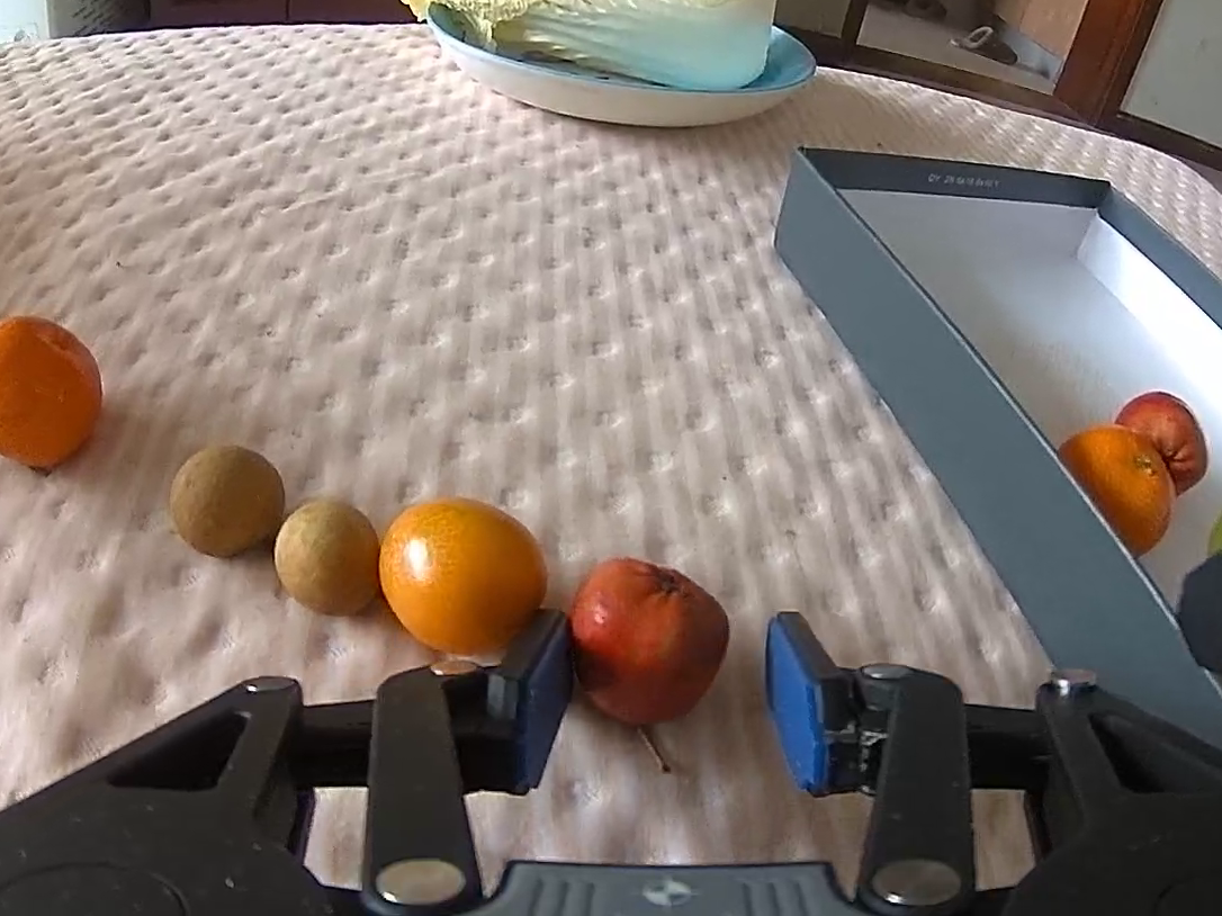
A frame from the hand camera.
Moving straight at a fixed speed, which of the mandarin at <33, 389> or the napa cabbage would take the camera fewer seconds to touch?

the mandarin

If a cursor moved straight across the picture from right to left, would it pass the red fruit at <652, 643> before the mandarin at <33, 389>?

yes

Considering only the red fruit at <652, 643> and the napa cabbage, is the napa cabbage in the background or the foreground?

the background

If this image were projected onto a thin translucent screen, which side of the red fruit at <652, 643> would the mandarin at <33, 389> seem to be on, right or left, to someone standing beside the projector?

left

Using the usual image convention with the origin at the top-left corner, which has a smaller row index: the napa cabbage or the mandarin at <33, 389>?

the napa cabbage

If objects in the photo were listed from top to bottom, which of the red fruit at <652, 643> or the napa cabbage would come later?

the red fruit

